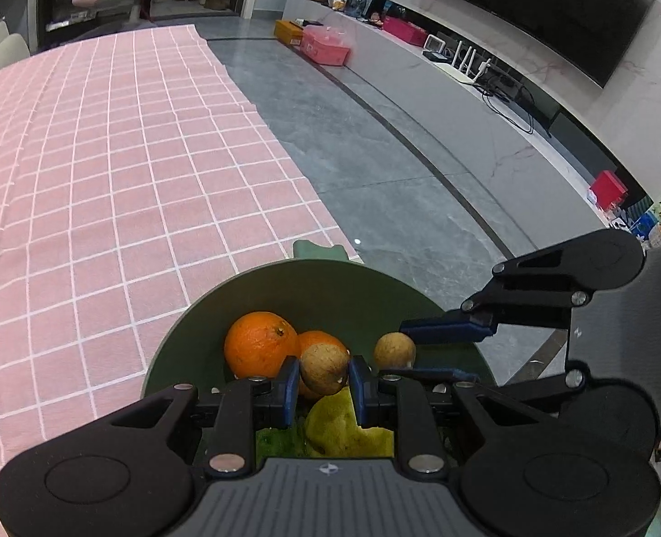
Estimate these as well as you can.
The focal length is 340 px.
(1) Distance between the point at (122, 287) and the point at (423, 2) please
Report lengths in feet.
Solution: ~6.9 feet
(2) How much more distant from the viewpoint is the point at (264, 88) than the point at (122, 287), in feet?
Solution: ~3.7 feet
(3) From the point at (505, 80), how far is the point at (269, 147), in feet?
Solution: ~4.8 feet
